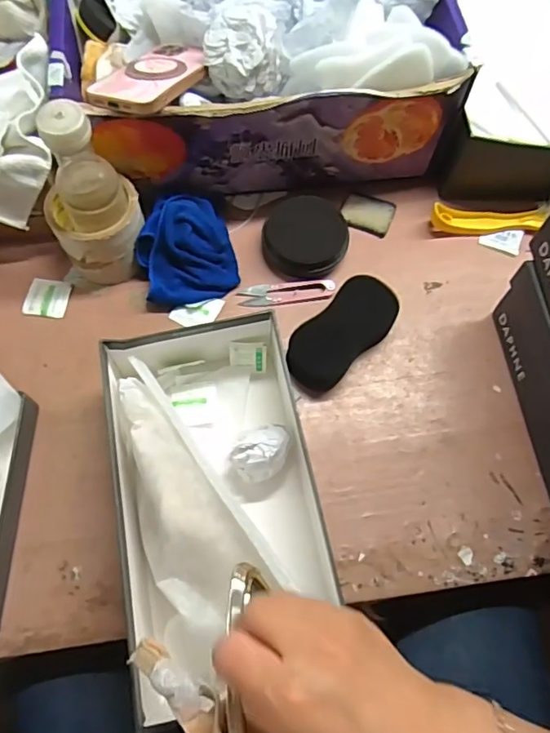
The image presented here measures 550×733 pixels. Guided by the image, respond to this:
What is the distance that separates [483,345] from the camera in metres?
0.56

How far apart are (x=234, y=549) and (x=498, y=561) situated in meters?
0.25

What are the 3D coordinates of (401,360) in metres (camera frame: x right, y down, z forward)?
(0.131, -0.006, 0.553)

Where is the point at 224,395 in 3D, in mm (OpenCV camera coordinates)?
(-50, 29, 528)

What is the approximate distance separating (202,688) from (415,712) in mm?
131

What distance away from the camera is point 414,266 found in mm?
595

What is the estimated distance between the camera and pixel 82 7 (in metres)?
0.54

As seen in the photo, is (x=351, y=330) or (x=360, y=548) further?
(x=351, y=330)

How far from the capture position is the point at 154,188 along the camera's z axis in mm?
583

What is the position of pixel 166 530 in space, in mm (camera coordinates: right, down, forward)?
(-84, 126, 409)

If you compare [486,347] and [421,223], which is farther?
[421,223]

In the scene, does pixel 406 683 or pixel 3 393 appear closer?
pixel 406 683

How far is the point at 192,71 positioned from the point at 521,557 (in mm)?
549

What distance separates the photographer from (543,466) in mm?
507

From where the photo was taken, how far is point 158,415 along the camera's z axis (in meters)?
0.44

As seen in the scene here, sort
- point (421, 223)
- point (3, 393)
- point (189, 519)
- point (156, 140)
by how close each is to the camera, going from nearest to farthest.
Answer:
point (189, 519), point (3, 393), point (156, 140), point (421, 223)

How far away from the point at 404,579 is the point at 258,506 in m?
0.14

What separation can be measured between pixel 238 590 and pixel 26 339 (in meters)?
0.37

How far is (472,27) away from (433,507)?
584 mm

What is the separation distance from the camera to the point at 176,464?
0.43 meters

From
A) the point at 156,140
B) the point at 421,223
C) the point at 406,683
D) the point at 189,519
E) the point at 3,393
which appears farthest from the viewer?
the point at 421,223

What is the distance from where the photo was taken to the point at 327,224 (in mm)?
566

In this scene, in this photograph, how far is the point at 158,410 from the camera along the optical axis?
441mm
